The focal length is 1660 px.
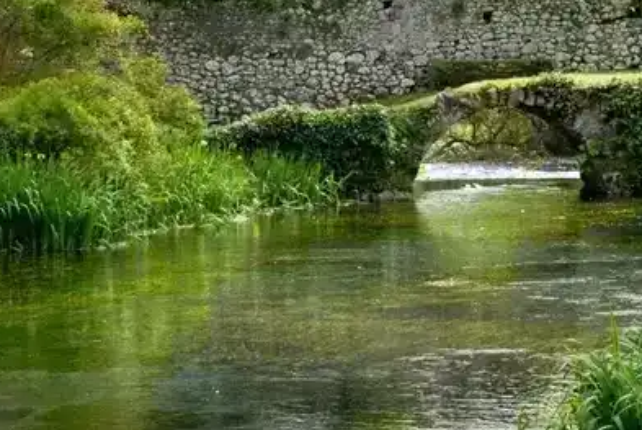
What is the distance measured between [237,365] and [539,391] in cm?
253

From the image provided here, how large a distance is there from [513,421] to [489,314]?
4.46 meters

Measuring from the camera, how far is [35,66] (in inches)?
915

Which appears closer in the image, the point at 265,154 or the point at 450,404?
the point at 450,404

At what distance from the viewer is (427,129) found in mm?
28948

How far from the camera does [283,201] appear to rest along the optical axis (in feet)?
88.3

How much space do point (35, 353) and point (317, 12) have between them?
799 inches

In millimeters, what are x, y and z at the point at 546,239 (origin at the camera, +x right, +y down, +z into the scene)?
(2830, 308, 20738)

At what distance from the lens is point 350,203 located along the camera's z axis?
92.3 ft

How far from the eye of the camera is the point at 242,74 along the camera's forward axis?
32188 mm

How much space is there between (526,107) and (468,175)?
7.72 metres

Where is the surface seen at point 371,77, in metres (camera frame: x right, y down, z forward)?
(0.99, -2.69, 32.46)

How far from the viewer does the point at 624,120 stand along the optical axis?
2795cm

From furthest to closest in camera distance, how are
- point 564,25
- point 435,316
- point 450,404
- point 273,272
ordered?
point 564,25
point 273,272
point 435,316
point 450,404

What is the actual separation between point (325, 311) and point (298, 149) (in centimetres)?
1384

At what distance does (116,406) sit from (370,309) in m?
4.49

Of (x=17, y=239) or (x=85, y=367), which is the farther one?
(x=17, y=239)

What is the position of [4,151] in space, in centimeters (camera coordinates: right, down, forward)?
(-397, -80, 2086)

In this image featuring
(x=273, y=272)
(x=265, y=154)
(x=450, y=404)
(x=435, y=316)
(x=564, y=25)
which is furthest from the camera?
(x=564, y=25)

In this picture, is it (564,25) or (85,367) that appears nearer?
(85,367)

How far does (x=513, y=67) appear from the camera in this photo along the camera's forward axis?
107 ft

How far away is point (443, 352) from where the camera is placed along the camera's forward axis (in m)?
12.4

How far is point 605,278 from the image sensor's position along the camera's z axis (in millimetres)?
16337
